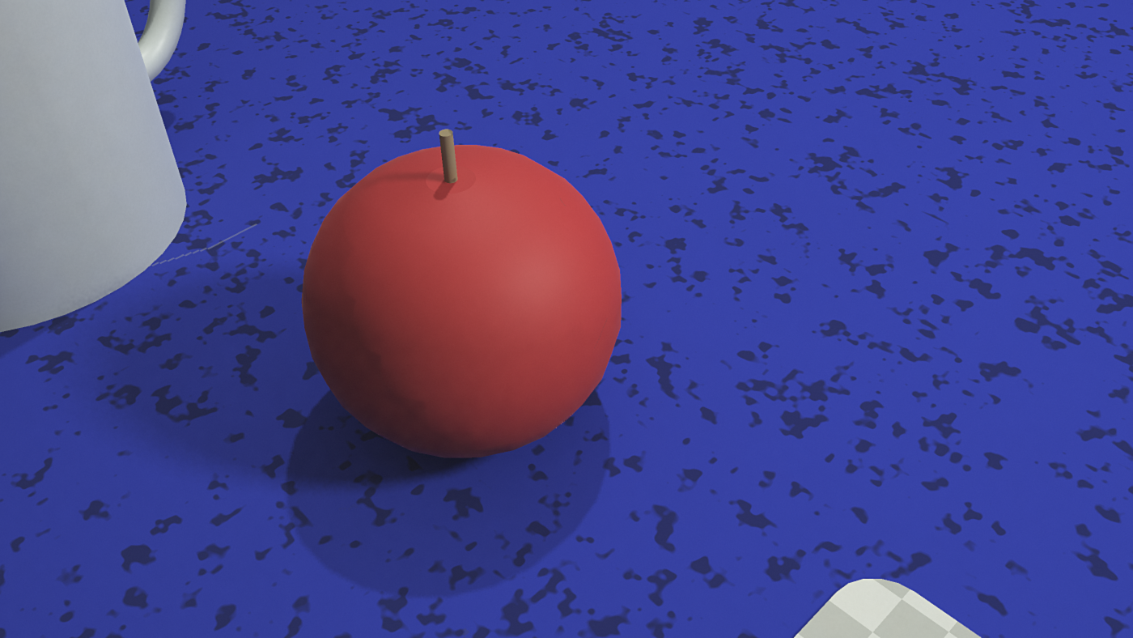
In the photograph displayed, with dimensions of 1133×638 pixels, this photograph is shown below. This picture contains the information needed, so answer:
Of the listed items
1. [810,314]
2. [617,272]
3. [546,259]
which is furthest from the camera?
[810,314]

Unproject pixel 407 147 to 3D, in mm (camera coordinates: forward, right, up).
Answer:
(314, -48, 52)

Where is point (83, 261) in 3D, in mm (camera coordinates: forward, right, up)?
(255, -119, 14)

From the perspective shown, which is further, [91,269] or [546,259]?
[91,269]

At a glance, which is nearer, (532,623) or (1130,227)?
(532,623)

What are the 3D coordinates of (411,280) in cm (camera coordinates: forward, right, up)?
(18.3, -2.7, 0.7)

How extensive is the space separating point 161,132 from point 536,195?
0.133 metres

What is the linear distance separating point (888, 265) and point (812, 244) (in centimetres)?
2.0

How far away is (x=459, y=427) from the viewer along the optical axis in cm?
19.3

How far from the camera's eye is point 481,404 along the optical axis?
0.621 ft

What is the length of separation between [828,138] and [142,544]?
8.65 inches

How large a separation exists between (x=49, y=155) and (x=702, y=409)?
159 mm

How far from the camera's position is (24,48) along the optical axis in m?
0.222

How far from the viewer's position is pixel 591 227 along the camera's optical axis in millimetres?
201

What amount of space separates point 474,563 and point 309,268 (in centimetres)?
6.6

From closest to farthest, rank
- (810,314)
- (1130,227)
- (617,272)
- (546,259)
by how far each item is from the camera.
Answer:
(546,259) < (617,272) < (810,314) < (1130,227)

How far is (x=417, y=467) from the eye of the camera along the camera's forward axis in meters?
0.221

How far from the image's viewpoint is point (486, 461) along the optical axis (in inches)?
8.72

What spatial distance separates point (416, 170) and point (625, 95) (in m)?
0.151

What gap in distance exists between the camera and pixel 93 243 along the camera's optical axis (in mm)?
255

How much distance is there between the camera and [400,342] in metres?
0.184

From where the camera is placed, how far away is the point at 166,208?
10.88 inches
